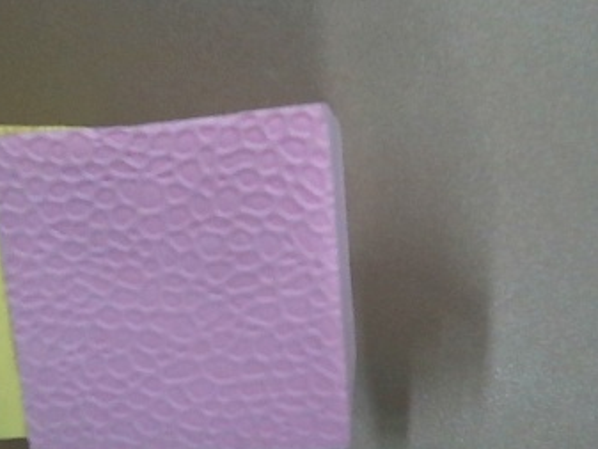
| the spot at pixel (268,355) camera depth (centimeters) | 11.5 |
| the spot at pixel (139,25) camera distance (centimeters) | 17.4 |
| distance from camera to the spot at pixel (251,380) (centimeters) | 11.6 |
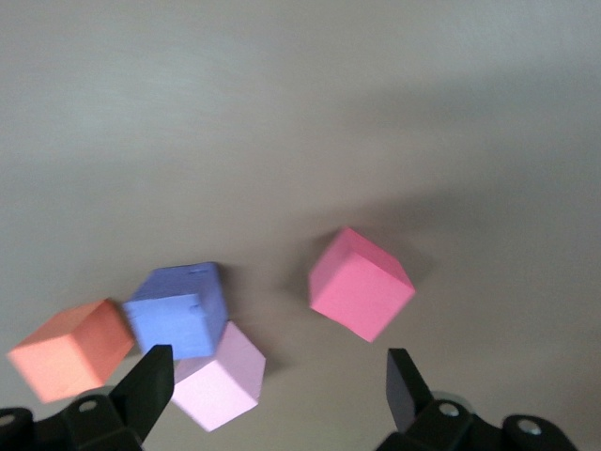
| the spot at pixel (168,117) camera depth (centimeters) | 30.0 |
| the spot at pixel (93,349) camera distance (centimeters) | 32.7 |
| distance from camera to the spot at pixel (560,393) (centimeters) | 39.1 |
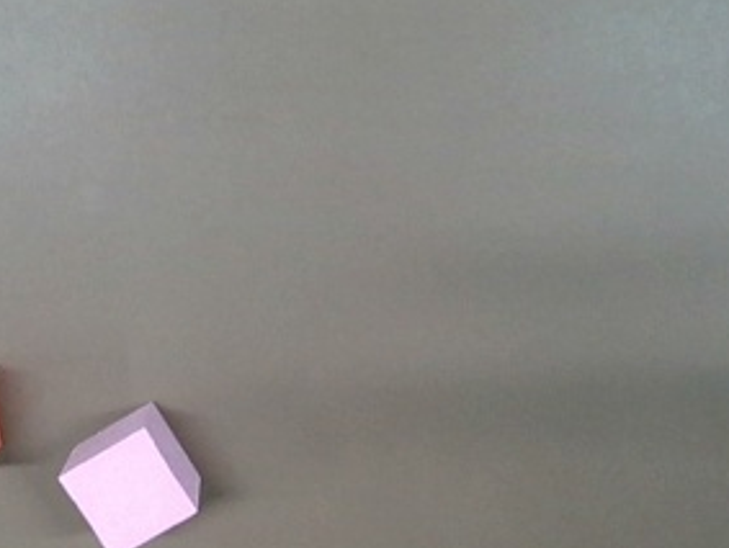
| the spot at pixel (204,492) camera depth (centimeters) | 63.5 |
| the spot at pixel (400,168) camera distance (centimeters) | 62.2 |
| distance from camera to the spot at pixel (668,538) (centimeters) | 67.9 |
